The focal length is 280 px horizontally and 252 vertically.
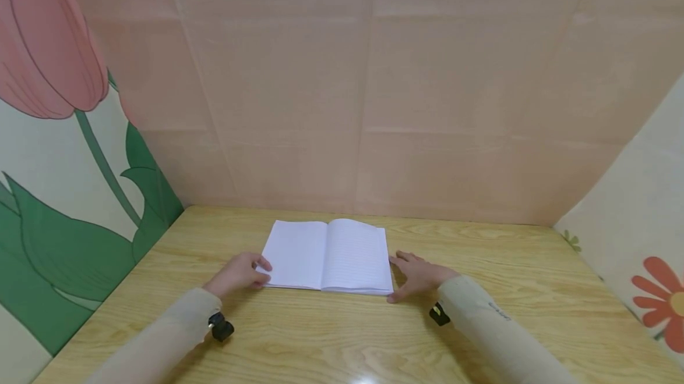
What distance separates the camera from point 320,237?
0.673 m

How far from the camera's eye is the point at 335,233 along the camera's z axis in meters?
0.689

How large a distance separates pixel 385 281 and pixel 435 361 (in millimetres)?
167

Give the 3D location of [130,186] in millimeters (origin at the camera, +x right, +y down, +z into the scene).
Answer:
(-453, -14, 558)

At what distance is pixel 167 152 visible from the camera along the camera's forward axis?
63.8 centimetres

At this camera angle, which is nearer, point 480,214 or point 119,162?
point 119,162

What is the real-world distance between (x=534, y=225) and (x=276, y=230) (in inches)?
26.74

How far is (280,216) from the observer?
29.28 inches

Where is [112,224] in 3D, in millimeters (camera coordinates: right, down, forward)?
(-458, 73, 517)

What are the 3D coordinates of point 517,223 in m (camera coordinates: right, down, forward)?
(0.469, 0.094, 0.782)

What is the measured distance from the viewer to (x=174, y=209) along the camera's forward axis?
28.72 inches

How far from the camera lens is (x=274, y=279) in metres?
0.558

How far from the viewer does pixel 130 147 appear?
1.837ft

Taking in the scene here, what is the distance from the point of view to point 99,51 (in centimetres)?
48.0

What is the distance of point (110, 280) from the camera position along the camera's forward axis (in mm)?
513

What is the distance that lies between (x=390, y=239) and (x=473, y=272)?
0.189 m

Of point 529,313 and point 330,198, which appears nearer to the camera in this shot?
point 529,313

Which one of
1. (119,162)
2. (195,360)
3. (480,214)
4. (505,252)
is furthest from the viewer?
(480,214)

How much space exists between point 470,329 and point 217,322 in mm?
378

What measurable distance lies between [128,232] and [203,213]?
0.674 feet

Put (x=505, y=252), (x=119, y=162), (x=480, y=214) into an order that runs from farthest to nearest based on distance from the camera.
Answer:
(x=480, y=214), (x=505, y=252), (x=119, y=162)

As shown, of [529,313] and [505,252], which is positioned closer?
[529,313]

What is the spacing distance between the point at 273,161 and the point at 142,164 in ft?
0.968
